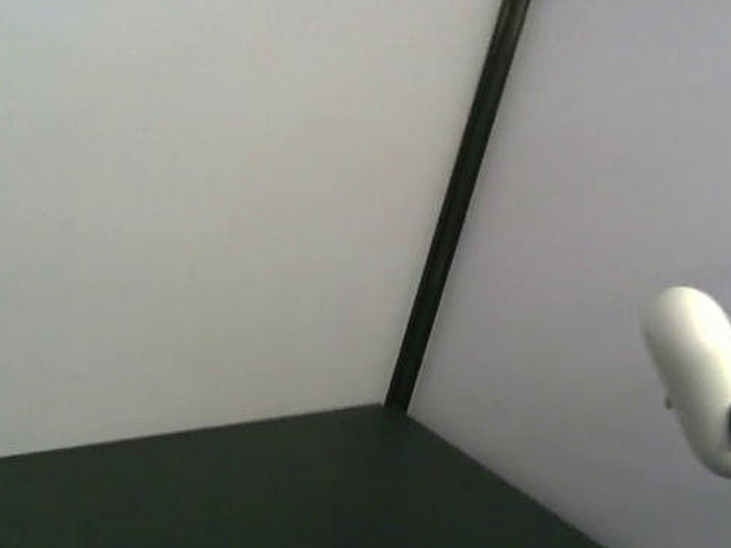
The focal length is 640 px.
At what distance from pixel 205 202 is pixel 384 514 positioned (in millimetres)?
385

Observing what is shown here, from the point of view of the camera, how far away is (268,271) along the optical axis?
0.772 m

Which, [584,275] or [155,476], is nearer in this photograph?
[155,476]

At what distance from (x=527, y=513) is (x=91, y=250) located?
0.569 metres

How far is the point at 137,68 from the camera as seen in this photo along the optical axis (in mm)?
600

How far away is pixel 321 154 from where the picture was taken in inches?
30.13

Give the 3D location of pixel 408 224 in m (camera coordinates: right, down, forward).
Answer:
(0.061, -0.070, 0.906)

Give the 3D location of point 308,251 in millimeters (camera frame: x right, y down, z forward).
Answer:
(-70, -27, 804)

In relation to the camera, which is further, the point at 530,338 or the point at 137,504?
the point at 530,338

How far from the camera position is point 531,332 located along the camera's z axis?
0.846m

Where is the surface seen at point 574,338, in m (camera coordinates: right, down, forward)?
(0.266, 0.083, 0.799)

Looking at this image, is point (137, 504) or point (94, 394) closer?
point (137, 504)

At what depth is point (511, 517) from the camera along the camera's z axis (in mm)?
734

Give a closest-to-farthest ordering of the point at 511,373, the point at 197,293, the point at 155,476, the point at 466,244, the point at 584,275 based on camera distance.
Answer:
the point at 155,476
the point at 197,293
the point at 584,275
the point at 511,373
the point at 466,244

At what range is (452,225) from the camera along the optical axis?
36.91 inches

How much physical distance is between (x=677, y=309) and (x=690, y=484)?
60.2 centimetres

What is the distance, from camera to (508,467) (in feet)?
2.817

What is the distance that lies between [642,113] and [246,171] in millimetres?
465

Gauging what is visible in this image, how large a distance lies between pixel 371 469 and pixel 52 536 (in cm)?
35.6

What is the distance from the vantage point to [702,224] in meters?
0.693

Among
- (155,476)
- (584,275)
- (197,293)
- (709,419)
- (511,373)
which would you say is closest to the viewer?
(709,419)

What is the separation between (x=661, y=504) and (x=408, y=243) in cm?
46.9

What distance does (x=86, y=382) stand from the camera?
667 millimetres
